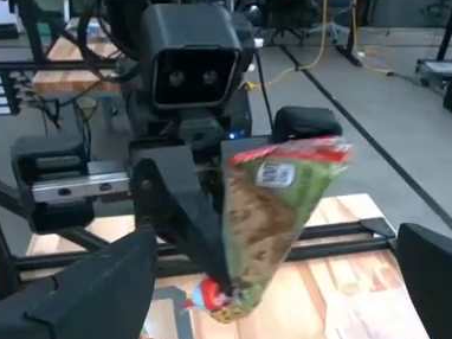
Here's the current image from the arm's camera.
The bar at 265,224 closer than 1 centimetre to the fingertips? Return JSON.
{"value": false}

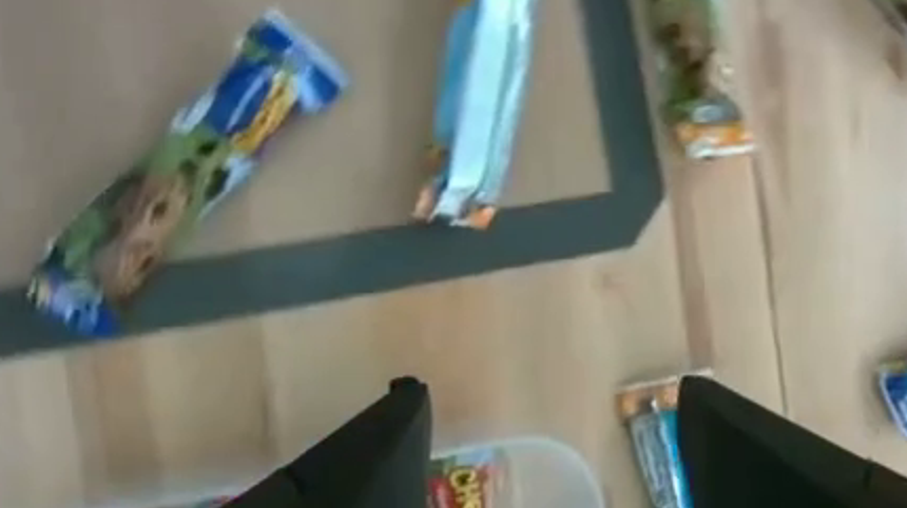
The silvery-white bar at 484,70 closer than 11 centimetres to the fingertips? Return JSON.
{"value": false}

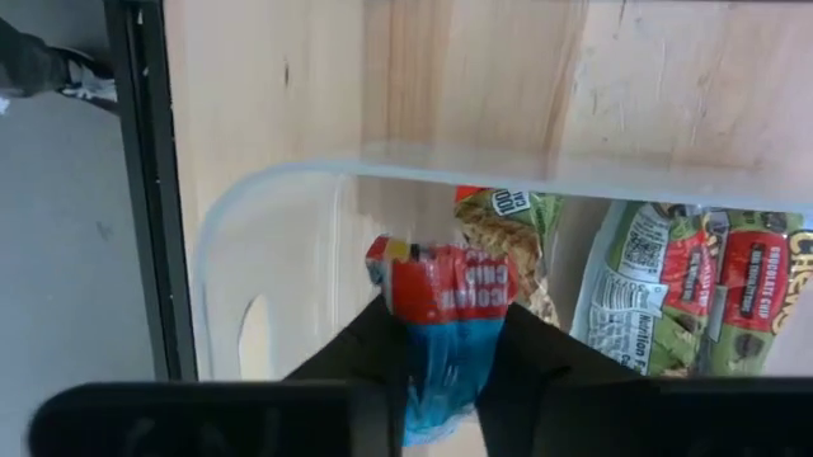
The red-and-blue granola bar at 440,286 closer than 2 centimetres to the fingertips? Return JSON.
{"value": false}

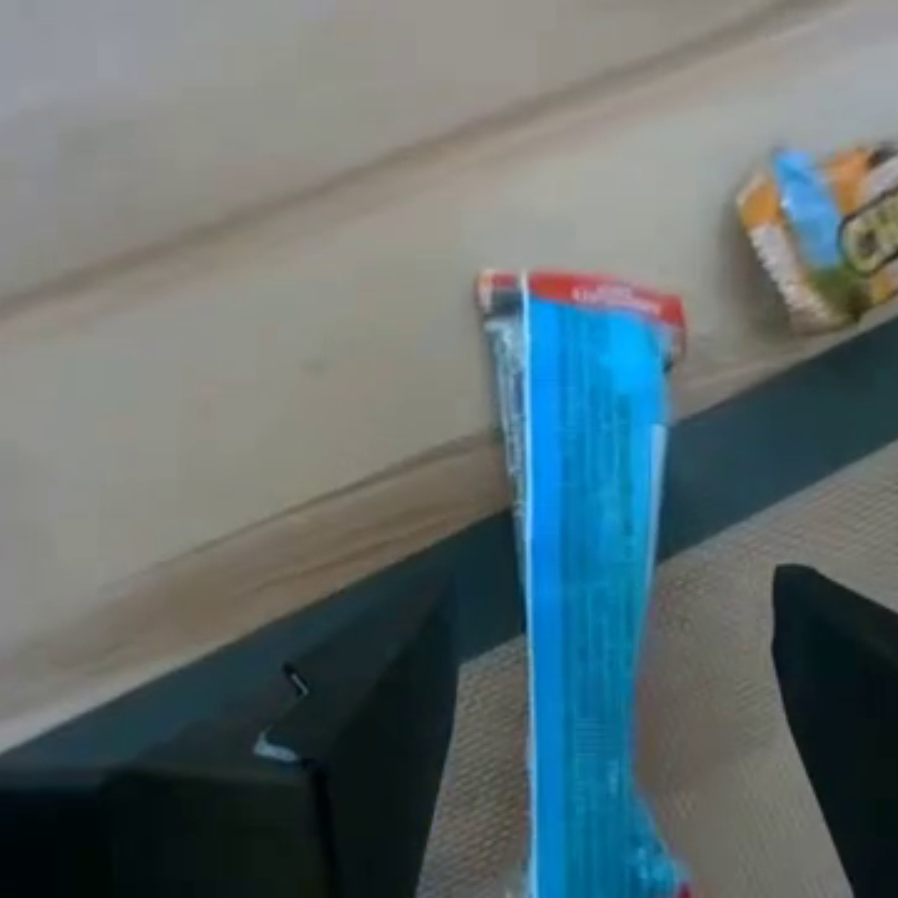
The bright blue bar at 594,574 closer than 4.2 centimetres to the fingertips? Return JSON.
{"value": true}

